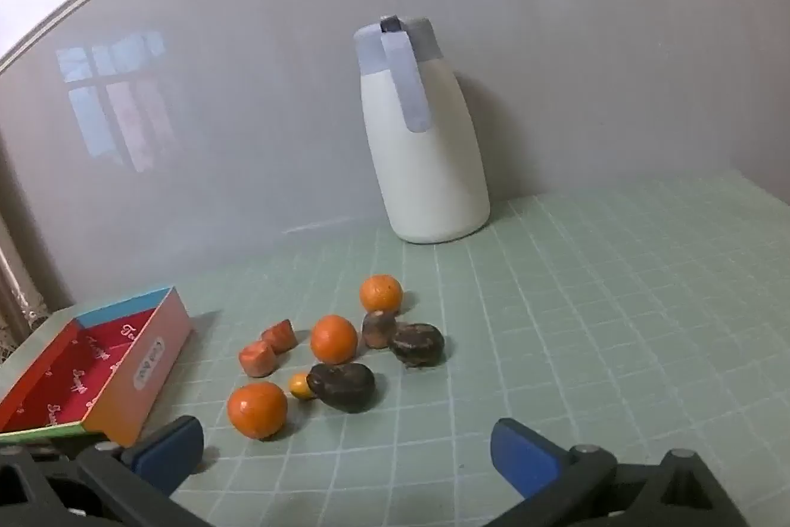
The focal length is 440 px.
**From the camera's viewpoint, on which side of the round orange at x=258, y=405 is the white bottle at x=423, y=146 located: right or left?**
Right

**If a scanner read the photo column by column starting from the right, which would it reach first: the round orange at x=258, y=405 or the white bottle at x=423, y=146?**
The white bottle

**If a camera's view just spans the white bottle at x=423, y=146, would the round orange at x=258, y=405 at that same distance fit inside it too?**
Yes

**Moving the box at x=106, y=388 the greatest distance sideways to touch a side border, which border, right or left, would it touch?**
Right

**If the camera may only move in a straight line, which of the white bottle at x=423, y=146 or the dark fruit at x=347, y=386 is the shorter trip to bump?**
The dark fruit

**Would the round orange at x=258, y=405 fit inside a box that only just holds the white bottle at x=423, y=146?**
Yes

